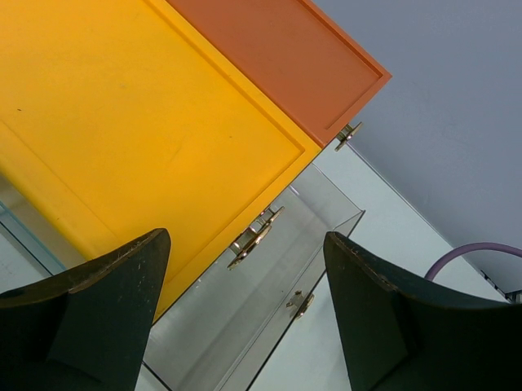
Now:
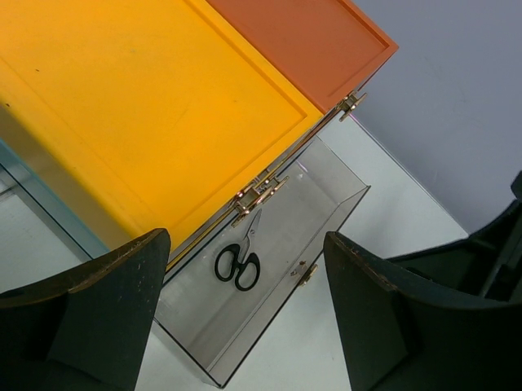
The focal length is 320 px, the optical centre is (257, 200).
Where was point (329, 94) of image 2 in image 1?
[327, 127]
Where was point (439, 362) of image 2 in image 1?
on the gripper
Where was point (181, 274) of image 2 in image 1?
[172, 309]
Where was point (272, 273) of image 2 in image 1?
[267, 303]
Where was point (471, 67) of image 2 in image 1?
[459, 92]
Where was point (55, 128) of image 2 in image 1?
[37, 173]
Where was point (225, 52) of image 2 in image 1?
[220, 85]
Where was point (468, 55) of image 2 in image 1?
[455, 81]
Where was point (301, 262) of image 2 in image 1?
[296, 292]
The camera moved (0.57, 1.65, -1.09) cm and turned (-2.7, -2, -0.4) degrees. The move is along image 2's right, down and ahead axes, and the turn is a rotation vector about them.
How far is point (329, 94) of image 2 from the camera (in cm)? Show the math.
In image 1: (327, 127)
Lens distortion: small
With the camera's turn undone = (327, 127) rotated by (2.7, 2, 0.4) degrees = (340, 111)
Disparity in y = 111 - 94 = 17 px
Pixels from centre = 111 - 200 = -89 px
Depth = (focal length · move down - pixels from centre · move ahead) / disparity = (320 · 1.65 - (-89) · (-1.09)) / 17 = (528 - 97.01) / 17 = 430.99 / 17 = 25.4 cm
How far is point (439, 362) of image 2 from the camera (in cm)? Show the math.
In image 1: it moves with the camera, so can't triangulate
Estimated depth ≈ 6.0 cm
